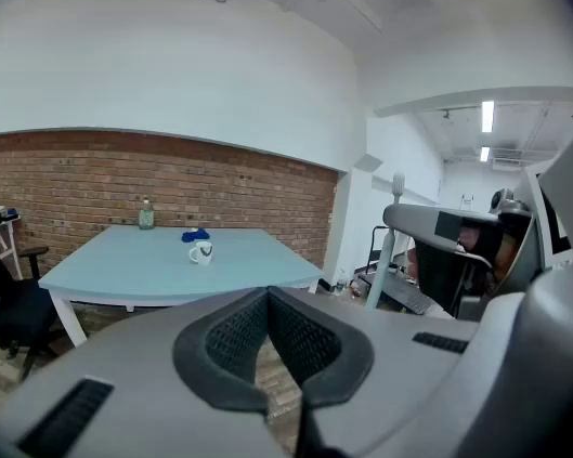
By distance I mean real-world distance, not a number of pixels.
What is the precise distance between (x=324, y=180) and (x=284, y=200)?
57.0 centimetres

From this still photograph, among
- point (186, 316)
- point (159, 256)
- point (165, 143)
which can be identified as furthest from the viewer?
point (165, 143)

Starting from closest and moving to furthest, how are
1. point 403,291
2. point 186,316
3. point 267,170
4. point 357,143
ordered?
1. point 186,316
2. point 267,170
3. point 357,143
4. point 403,291

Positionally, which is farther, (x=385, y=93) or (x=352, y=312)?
(x=385, y=93)

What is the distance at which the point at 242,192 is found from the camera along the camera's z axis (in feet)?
4.363

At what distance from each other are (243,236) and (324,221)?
3.559 ft

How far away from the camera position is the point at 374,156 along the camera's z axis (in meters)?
1.635

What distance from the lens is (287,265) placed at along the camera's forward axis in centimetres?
87.0

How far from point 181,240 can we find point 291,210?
107.0 centimetres

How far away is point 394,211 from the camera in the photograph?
0.147 meters

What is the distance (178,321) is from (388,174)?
9.114 ft

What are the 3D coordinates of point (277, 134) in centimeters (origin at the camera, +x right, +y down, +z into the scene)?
(-5.8, -77.1, 120.9)

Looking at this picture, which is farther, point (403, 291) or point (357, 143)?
point (403, 291)

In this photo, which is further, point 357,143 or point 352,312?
point 357,143

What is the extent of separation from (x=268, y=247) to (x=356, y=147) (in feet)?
4.812

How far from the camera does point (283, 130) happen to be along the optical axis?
4.015 ft

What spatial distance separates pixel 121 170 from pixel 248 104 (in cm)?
108.0

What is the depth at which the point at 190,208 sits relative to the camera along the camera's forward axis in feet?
3.727

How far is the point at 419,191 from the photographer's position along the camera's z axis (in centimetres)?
314.4

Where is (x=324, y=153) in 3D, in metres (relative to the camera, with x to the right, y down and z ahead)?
(0.388, -0.741, 1.509)

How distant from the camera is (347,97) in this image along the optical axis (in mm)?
1506

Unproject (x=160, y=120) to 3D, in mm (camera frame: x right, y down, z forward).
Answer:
(-809, -695, 741)

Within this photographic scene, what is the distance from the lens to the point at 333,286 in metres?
2.065
